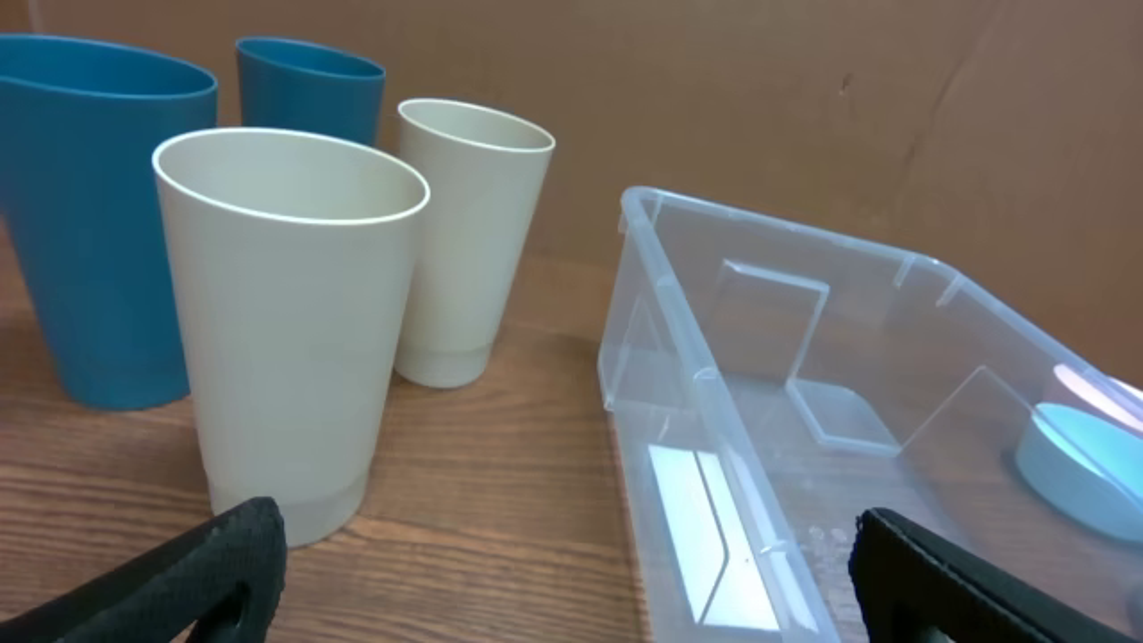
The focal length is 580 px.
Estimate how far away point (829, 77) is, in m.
0.547
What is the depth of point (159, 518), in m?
0.257
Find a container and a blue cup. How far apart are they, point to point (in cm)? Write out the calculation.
Container: pixel (827, 377), depth ≈ 48.9 cm
Blue cup: pixel (100, 99), depth ≈ 22.1 cm
Offset in the image plane ≈ 41.8 cm
Depth offset = 48.9 - 22.1 = 26.8 cm
Straight-line distance = sqrt(offset in the image plane^2 + depth offset^2) = sqrt(41.8^2 + 26.8^2) = 49.7 cm
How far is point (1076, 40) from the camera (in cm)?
53.8
